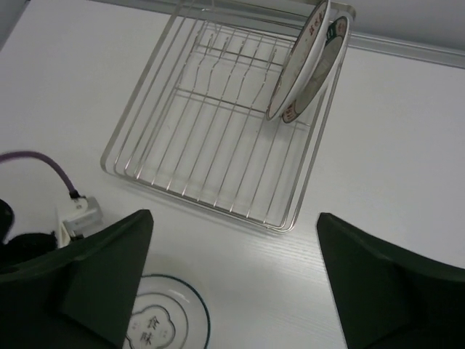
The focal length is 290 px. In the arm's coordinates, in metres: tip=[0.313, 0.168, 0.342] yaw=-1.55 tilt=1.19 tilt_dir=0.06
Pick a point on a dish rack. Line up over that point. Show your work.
Dish rack: pixel (194, 139)
Going straight down, the gripper lands at: (256, 258)
Error right in the image ≈ -0.112 m
Error up in the image ≈ 0.219 m
Image right, in the arm's axes = (cos(yaw), sin(yaw)) = (cos(-1.55), sin(-1.55)) = (0.021, -1.000)
Image up, in the arm's axes = (-sin(yaw), cos(yaw)) = (1.000, 0.021)
Move = error right × image right + error up × image up = -0.112 × (0.021, -1.000) + 0.219 × (1.000, 0.021) = (0.217, 0.117) m
New position = tip + move = (0.313, 0.168) + (0.217, 0.117) = (0.530, 0.285) m
Length of the move = √(0.217² + 0.117²) = 0.247 m
Lined up before moving (within 0.02 m)? 0.247 ≥ 0.02, so no
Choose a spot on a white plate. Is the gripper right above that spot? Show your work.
White plate: pixel (336, 36)
Going straight down, the gripper lands at: (256, 258)
Error right in the image ≈ 0.133 m
Error up in the image ≈ 0.303 m
Image right, in the arm's axes = (cos(yaw), sin(yaw)) = (cos(-1.55), sin(-1.55)) = (0.021, -1.000)
Image up, in the arm's axes = (-sin(yaw), cos(yaw)) = (1.000, 0.021)
Move = error right × image right + error up × image up = 0.133 × (0.021, -1.000) + 0.303 × (1.000, 0.021) = (0.306, -0.127) m
New position = tip + move = (0.313, 0.168) + (0.306, -0.127) = (0.619, 0.041) m
Length of the move = √(0.306² + (-0.127)²) = 0.331 m
Lined up (within 0.02 m)? 0.331 ≥ 0.02, so no
